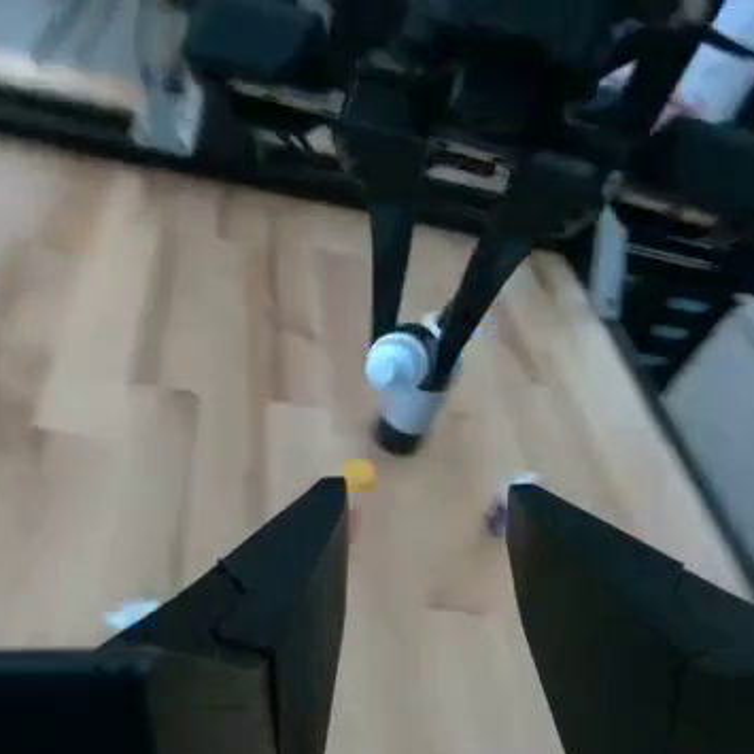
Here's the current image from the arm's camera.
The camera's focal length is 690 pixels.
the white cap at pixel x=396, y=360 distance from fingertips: 3.3 inches
